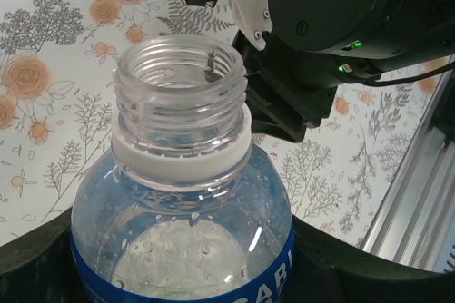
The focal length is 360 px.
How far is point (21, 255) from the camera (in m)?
0.079
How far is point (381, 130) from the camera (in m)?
0.426
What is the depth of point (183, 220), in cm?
8.4
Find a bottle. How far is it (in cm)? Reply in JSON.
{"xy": [182, 245], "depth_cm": 8.2}
